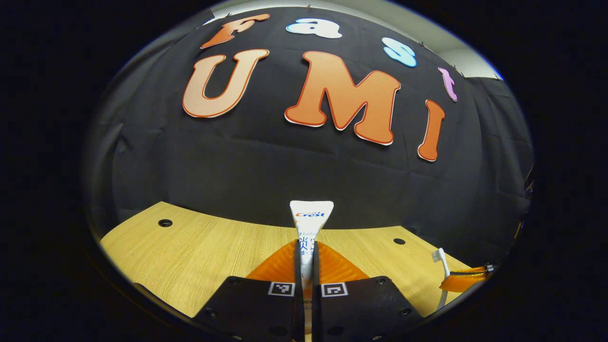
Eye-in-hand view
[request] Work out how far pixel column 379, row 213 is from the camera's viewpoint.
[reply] 55.9 centimeters.
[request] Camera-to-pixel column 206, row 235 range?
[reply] 37.4 centimeters.
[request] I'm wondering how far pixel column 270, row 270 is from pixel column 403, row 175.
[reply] 60.6 centimeters.
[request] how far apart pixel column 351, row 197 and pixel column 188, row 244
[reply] 57.1 centimeters.
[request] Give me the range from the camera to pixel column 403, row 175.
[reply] 51.1 centimeters.
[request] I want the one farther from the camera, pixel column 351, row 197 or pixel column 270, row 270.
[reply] Pixel column 351, row 197.
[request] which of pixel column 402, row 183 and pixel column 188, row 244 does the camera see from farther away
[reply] Pixel column 402, row 183.
